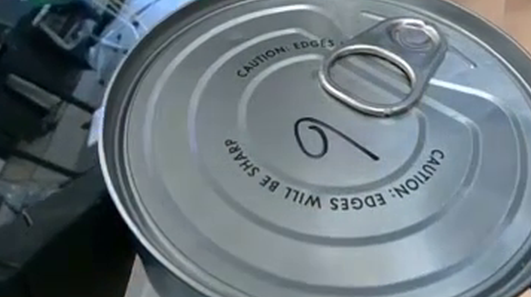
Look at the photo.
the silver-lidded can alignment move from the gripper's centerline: 0.004 metres right, 0.014 metres up
